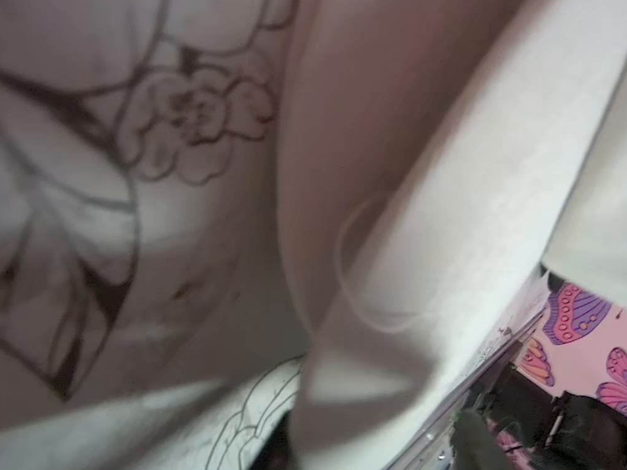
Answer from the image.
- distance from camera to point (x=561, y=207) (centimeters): 7.3
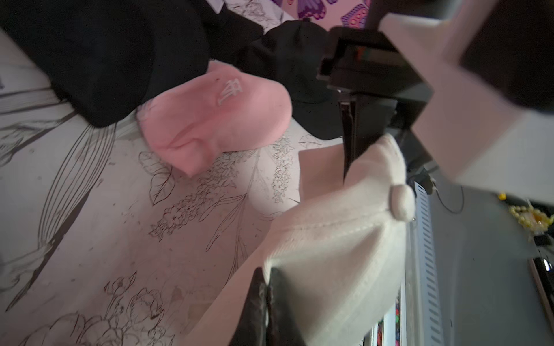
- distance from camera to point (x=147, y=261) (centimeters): 19.5
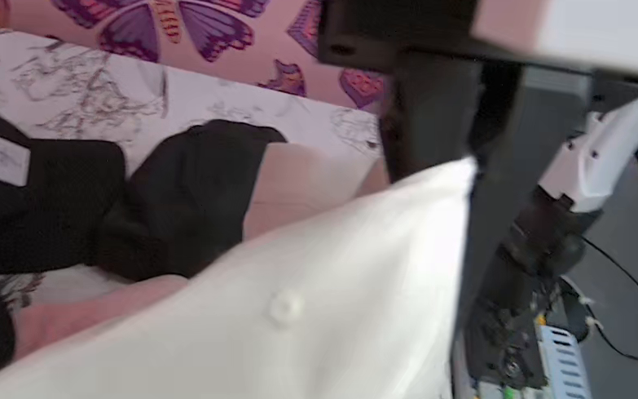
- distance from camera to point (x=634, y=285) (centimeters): 62.5
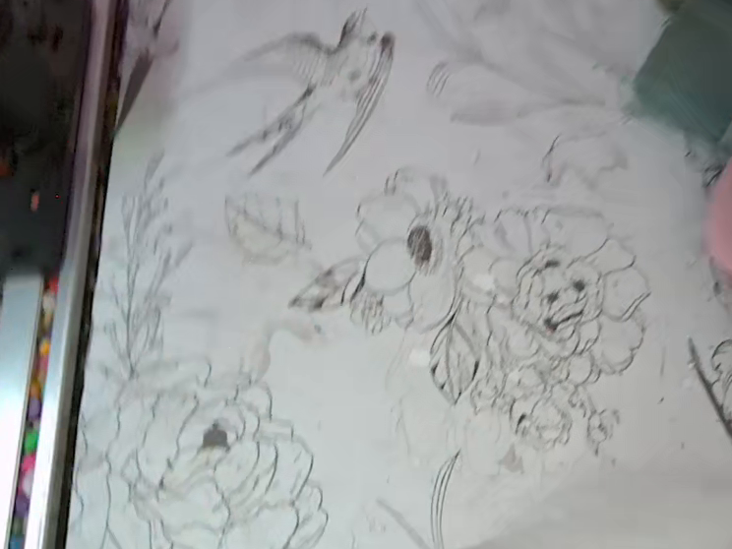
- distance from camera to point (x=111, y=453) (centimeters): 34.4
